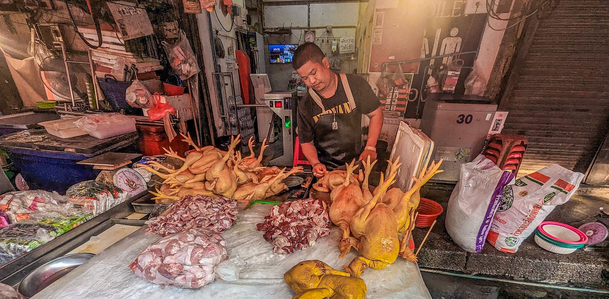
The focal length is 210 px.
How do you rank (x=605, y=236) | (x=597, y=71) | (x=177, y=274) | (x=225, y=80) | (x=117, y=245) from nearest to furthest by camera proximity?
(x=177, y=274), (x=117, y=245), (x=605, y=236), (x=597, y=71), (x=225, y=80)

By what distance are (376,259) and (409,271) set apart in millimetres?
270

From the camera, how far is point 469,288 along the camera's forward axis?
241 centimetres

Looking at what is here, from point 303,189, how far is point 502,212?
2.20 m

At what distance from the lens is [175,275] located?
129 centimetres

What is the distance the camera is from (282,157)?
5.57 metres

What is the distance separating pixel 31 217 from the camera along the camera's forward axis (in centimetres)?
178

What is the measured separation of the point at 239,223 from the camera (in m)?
1.90

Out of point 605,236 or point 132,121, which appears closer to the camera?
point 605,236

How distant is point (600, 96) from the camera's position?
12.7 feet

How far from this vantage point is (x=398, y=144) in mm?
2365

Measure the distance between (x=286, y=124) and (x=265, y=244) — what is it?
12.3ft

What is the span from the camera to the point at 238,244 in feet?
5.52

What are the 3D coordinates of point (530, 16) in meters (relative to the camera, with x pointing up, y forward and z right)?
(2.40, 3.73, 4.08)

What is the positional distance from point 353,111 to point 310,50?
3.53 feet

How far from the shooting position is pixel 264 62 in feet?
33.7

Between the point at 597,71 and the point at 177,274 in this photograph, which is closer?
the point at 177,274

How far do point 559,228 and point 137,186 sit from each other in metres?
5.15

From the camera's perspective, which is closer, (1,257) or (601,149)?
(1,257)

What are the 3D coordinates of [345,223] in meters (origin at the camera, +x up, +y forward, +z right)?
(-0.61, 1.71, 0.34)

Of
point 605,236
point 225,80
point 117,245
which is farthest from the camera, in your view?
point 225,80

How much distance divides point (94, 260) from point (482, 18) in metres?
6.55

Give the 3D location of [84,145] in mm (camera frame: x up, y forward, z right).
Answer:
(59, 2916, -3113)
